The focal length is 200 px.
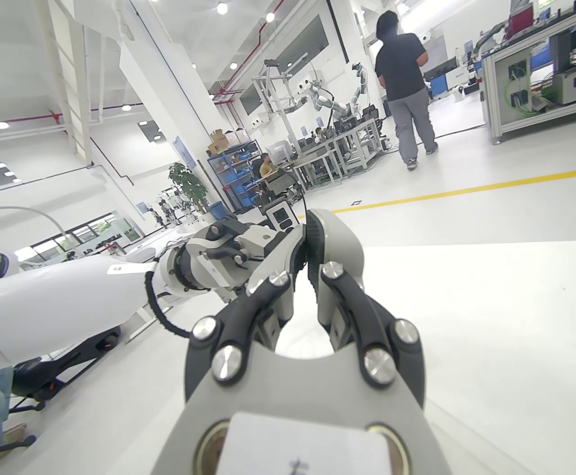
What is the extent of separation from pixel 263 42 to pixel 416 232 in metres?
7.031

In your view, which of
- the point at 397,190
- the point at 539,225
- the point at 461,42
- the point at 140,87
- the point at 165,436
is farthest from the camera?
the point at 461,42

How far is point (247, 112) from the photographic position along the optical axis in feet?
20.835

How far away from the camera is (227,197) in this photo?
195.35 inches

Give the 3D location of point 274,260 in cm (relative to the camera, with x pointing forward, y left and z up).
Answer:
(9.7, 1.5, -1.9)

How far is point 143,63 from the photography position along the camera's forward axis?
12.688 feet

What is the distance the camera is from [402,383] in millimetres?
53

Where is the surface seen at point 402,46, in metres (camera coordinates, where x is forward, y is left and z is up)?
(2.121, -1.034, 1.867)

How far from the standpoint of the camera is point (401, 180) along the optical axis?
263.9cm

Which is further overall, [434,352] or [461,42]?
[461,42]

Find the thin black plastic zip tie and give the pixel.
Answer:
(305, 203)

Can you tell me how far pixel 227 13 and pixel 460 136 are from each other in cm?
593.2

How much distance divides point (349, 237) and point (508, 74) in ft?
10.628

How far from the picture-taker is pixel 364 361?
55 millimetres

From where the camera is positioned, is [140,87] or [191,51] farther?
[191,51]

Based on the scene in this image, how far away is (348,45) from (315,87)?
306.7 cm

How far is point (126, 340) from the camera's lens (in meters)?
2.063

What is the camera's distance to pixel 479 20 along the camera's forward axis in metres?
4.303
